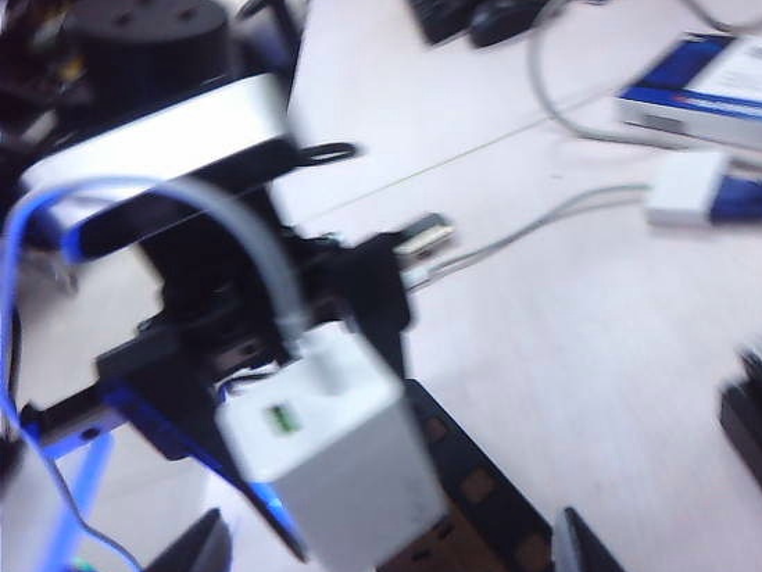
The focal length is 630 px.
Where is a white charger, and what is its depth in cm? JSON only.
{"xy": [325, 432], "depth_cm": 16.7}
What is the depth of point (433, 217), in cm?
28.1
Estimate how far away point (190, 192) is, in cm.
17.1
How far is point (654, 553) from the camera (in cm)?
28.1
